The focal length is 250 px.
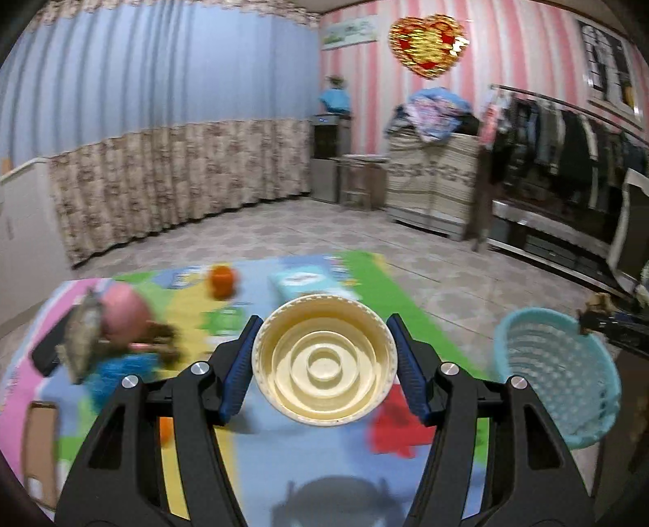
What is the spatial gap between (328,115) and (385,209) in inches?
46.89

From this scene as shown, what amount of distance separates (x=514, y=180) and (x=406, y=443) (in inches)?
70.36

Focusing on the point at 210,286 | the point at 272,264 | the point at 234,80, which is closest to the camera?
the point at 210,286

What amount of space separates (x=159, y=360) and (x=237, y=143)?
2.452m

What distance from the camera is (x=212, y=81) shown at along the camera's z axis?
5.575ft

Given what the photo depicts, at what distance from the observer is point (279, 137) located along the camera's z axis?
8.063 ft

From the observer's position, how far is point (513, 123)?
116.7cm

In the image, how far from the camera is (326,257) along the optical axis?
0.466 meters

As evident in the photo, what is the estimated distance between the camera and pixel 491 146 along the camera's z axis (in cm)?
132.4

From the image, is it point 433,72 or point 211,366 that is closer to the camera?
point 211,366

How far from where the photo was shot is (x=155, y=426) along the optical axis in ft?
0.176

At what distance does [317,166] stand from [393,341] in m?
2.849

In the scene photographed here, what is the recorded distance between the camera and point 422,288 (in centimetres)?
123.7

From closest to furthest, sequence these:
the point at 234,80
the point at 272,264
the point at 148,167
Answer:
the point at 272,264 → the point at 148,167 → the point at 234,80

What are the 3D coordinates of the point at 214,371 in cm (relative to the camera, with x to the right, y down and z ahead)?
(-3.6, 3.6, 7.2)

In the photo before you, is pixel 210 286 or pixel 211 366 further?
pixel 210 286

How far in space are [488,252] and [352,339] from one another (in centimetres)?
198.8

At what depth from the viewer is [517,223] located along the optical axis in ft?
4.831

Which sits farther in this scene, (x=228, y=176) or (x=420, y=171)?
(x=228, y=176)

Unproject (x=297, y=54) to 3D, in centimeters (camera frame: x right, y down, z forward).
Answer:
(-31.0, -239.5, 214.4)

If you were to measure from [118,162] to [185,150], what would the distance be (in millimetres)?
636

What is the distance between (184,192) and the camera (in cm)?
197.4

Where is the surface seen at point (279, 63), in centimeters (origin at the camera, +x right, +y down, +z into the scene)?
(-49.0, -215.0, 205.9)
